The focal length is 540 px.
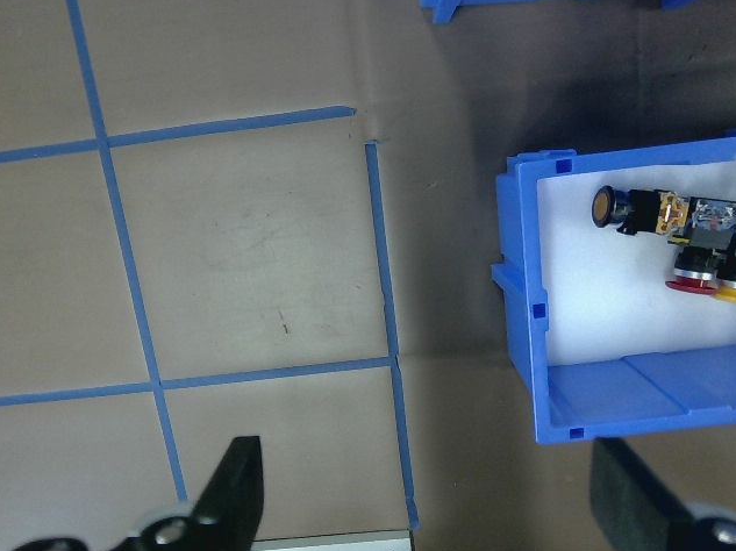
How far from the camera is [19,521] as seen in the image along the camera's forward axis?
58.7cm

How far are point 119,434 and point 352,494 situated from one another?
0.819 feet

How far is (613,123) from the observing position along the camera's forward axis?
0.47m

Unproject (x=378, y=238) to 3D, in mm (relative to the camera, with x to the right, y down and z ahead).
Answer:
(10, -34, 499)

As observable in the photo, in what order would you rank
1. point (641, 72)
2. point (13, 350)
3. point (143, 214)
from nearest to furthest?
point (641, 72)
point (143, 214)
point (13, 350)

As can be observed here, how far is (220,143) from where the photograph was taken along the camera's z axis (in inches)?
19.11

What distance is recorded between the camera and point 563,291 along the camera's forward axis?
478 mm

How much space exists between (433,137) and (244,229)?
19.2cm

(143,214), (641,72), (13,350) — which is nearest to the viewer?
(641,72)

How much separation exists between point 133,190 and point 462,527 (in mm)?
472

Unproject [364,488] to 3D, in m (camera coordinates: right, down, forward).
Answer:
(-0.004, 0.222, 0.559)

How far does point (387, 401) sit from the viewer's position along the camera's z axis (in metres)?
0.54

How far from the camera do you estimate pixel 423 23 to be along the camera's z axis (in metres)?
0.46

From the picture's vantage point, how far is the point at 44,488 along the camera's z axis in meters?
0.58

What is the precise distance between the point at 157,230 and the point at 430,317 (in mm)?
270

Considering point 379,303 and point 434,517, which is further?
point 434,517

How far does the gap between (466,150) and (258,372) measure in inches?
11.46

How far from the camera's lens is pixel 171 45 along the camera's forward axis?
1.536 feet

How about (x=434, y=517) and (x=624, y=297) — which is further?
(x=434, y=517)

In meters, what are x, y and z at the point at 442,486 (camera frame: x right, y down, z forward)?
(0.077, 0.218, 0.555)

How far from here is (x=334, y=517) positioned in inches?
22.40

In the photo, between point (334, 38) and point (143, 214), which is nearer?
point (334, 38)

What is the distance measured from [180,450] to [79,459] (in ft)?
0.36
